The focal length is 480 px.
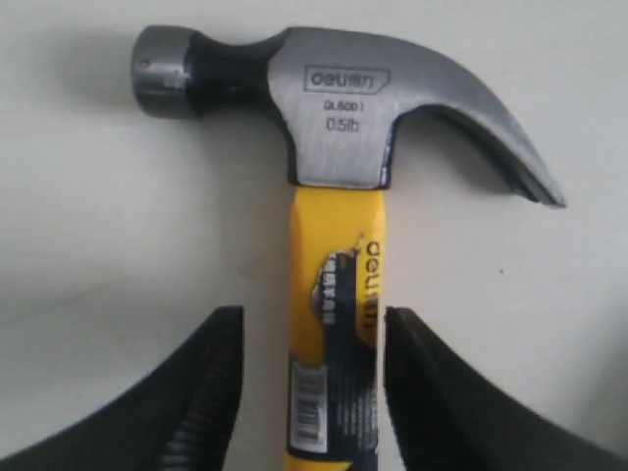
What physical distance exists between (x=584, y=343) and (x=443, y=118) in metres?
0.08

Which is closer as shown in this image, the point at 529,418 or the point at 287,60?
the point at 529,418

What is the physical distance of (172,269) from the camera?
0.15m

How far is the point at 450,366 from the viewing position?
0.09 m

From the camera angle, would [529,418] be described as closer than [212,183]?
Yes

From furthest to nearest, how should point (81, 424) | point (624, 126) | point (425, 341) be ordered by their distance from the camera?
1. point (624, 126)
2. point (425, 341)
3. point (81, 424)

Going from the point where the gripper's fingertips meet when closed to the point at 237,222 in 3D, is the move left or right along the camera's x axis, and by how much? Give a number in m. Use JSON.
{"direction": "left", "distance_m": 0.024}

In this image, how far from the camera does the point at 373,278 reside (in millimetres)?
123

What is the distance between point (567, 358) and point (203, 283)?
4.42 inches

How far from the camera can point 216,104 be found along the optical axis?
0.404ft

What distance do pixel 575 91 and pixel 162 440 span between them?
138mm

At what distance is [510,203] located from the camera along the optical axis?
0.470 ft

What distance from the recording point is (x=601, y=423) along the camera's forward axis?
14.9cm

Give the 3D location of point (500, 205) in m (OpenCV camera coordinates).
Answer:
(0.056, -0.002, 0.143)

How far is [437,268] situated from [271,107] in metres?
0.07

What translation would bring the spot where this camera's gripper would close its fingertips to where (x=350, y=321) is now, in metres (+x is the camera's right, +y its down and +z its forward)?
(0.008, -0.005, 0.003)

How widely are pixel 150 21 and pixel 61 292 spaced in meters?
0.09

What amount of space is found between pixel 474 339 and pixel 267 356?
0.207ft

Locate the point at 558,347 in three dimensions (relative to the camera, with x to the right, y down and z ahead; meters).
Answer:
(0.074, 0.040, 0.147)

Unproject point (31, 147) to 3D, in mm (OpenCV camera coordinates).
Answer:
(-83, -20, 144)

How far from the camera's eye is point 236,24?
5.51 inches

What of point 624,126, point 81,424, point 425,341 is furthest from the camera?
point 624,126

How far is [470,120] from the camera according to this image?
0.390 feet

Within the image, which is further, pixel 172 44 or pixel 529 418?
pixel 172 44

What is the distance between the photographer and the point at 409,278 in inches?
5.74

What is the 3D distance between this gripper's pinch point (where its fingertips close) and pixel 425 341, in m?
0.03

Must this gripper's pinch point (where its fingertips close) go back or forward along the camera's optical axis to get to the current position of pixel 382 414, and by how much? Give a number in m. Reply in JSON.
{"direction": "forward", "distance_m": 0.030}
